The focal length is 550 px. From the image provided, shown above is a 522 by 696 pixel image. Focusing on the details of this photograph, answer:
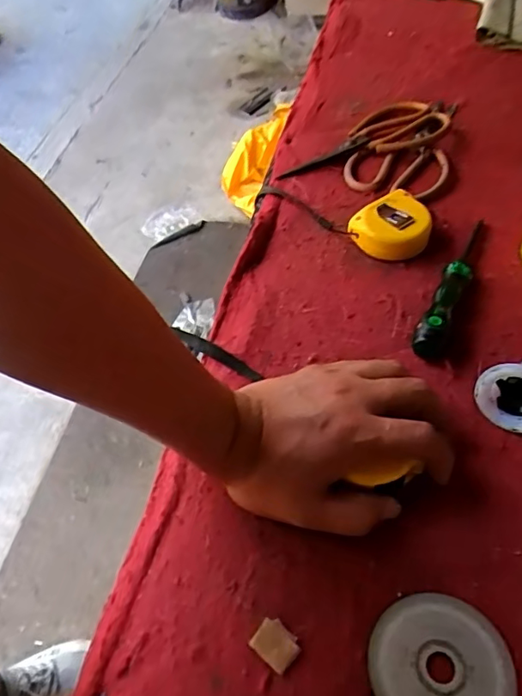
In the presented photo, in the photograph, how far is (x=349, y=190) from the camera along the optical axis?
59.3 centimetres

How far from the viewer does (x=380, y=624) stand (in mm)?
328

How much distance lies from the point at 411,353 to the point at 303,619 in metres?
0.22

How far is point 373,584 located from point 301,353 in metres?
0.19

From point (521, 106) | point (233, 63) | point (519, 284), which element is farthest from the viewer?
point (233, 63)

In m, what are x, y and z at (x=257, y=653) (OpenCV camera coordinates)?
(-0.002, 0.178, 0.322)

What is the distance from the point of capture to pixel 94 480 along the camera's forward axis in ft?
4.26

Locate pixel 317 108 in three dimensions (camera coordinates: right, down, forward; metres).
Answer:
(0.071, -0.300, 0.693)

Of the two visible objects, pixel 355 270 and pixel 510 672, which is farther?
pixel 355 270

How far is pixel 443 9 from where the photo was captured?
3.056 feet

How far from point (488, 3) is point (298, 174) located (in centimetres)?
47.4

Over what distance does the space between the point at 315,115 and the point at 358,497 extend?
1.661 feet

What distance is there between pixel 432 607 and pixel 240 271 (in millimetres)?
320

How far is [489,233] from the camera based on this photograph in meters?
0.53

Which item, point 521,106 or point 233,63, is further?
point 233,63

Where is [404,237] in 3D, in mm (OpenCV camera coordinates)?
(131, -101, 504)

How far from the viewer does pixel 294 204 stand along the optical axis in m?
0.58

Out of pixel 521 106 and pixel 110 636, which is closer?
pixel 110 636

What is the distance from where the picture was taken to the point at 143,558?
14.37 inches

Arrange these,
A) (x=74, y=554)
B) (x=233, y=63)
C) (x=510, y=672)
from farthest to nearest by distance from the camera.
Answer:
(x=233, y=63)
(x=74, y=554)
(x=510, y=672)

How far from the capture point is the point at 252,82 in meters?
2.24

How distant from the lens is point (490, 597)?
33.3cm

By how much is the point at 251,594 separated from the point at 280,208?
38.0cm
